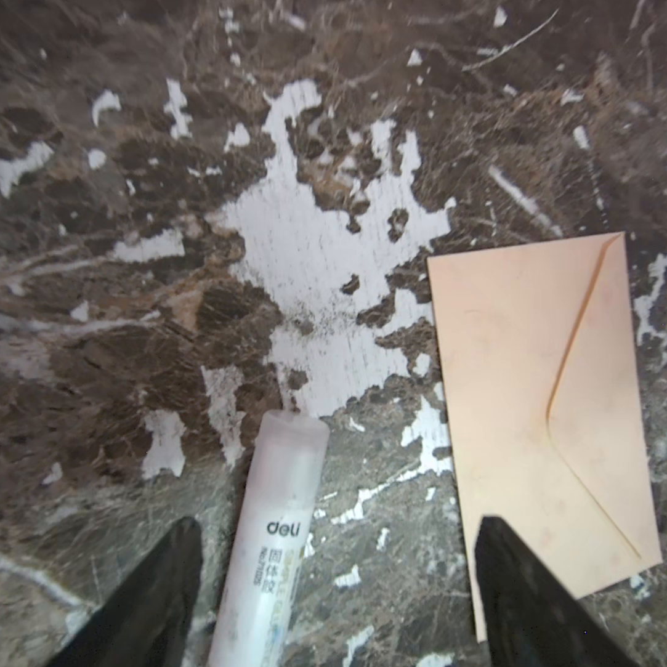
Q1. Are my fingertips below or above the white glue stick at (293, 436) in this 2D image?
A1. Below.

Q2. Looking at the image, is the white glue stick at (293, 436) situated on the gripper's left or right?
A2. Left.

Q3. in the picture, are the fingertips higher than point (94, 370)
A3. No.

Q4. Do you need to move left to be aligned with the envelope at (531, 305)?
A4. No.

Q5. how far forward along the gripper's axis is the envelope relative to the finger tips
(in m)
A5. 0.110 m.

